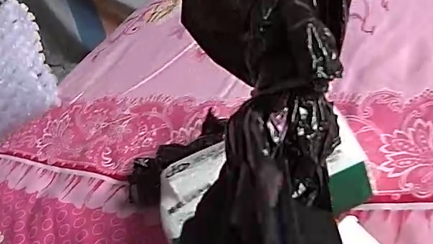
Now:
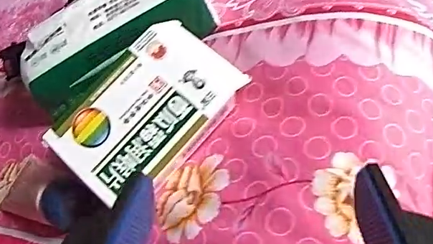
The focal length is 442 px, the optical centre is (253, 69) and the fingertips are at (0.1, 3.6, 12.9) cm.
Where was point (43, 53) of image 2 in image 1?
[189, 209]
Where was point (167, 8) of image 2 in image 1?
[333, 186]
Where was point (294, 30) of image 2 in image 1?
out of view
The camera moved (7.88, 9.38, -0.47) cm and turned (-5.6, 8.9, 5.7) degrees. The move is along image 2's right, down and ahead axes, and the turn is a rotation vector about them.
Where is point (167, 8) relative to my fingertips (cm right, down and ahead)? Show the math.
In image 1: (333, 186)
Lens distortion: small
With the camera's turn undone = (333, 186) rotated by (5.6, -8.9, -5.7) degrees = (271, 134)
Shift in y = 134 - 8 = 126 px
Pixels from centre = 134 - 69 = 65 px
Depth = (focal length × move down - pixels from centre × move ahead) / shift = (442 × 9.38 - 65 × (-0.47)) / 126 = (4145.96 - (-30.55)) / 126 = 4176.51 / 126 = 33.1 cm
Right of the camera = (x - centre x) × depth / focal length = (167 - 253) × 33.1 / 442 = -6.4 cm
Down from the camera = (y - centre y) × depth / focal length = (8 - 69) × 33.1 / 442 = -4.6 cm
From the fingertips = (right, down, depth) - fingertips = (-6.4, -4.6, 33.1) - (0.1, 3.6, 12.9) = (-6.5, -8.2, 20.2) cm
Would the fingertips close on that exact spot? no
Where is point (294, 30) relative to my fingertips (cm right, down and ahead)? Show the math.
In image 1: out of view, so can't triangulate
Depth ≈ 31.3 cm
Right of the camera = (x - centre x) × depth / focal length = (294 - 253) × 31.3 / 442 = 2.9 cm
Down from the camera = (y - centre y) × depth / focal length = (30 - 69) × 31.3 / 442 = -2.8 cm
From the fingertips = (right, down, depth) - fingertips = (2.9, -2.8, 31.3) - (0.1, 3.6, 12.9) = (2.8, -6.4, 18.4) cm
Would the fingertips close on that exact spot? no
